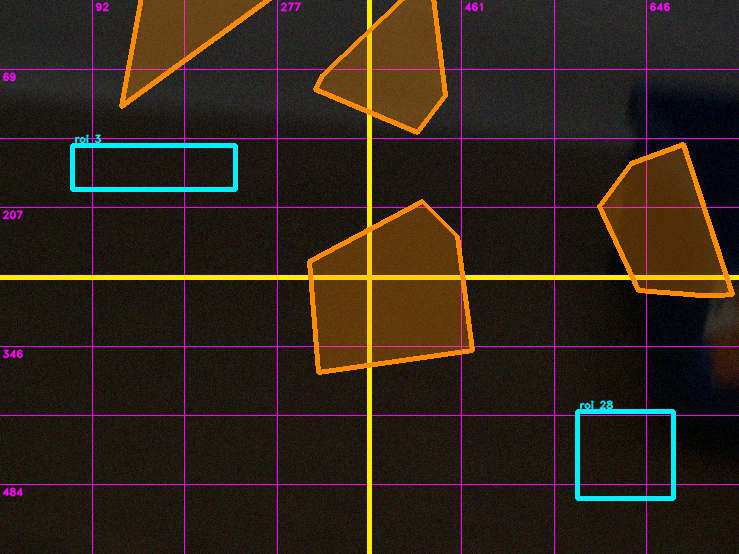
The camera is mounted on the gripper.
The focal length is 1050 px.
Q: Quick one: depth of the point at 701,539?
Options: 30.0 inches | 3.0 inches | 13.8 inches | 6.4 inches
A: 13.8 inches
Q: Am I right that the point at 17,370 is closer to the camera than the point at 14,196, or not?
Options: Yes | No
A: Yes
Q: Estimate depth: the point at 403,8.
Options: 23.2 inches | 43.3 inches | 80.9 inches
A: 23.2 inches
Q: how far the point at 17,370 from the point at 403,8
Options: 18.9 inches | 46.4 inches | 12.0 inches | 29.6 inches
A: 12.0 inches
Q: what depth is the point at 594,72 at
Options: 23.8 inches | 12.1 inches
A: 23.8 inches
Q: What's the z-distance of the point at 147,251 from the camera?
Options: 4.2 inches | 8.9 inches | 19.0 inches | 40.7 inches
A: 19.0 inches
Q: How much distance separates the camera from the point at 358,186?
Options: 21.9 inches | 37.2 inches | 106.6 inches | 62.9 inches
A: 21.9 inches
